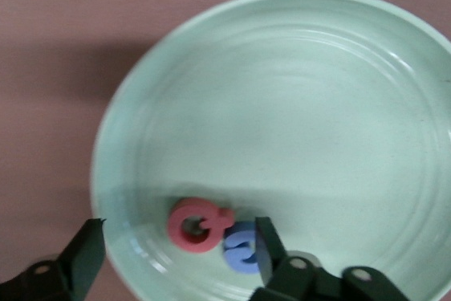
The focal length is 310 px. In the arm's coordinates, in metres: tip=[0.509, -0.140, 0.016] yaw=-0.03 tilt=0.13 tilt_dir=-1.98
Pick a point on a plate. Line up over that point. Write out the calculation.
Plate: pixel (296, 107)
Spot straight below the gripper: (180, 217)
Gap right in the image ≈ 0.062 m
Gap up in the image ≈ 0.061 m
Image right, in the arm's axes = (cos(yaw), sin(yaw)) = (cos(-0.03), sin(-0.03)) = (1.000, -0.030)
Image up, in the arm's axes = (-sin(yaw), cos(yaw)) = (0.030, 1.000)
Move = gap right · image right + gap up · image up = 0.062 · (1.000, -0.030) + 0.061 · (0.030, 1.000) = (0.064, 0.059) m
Target = tip + move = (0.509, -0.140) + (0.064, 0.059) = (0.573, -0.081) m
Distance to move = √(0.064² + 0.059²) = 0.087 m
Already lined up (within 0.02 m)? 0.087 ≥ 0.02, so no
